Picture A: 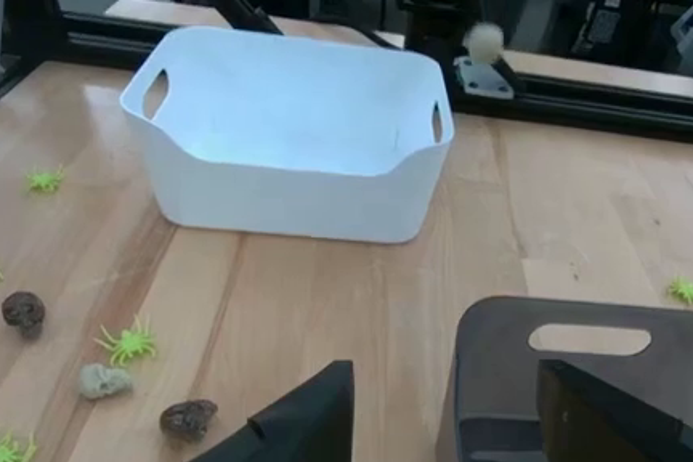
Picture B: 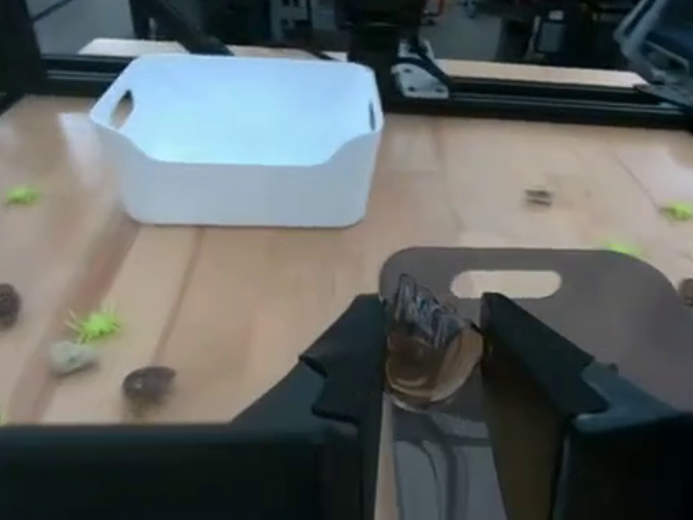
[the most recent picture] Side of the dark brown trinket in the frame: left.
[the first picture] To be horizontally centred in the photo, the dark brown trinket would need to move right.
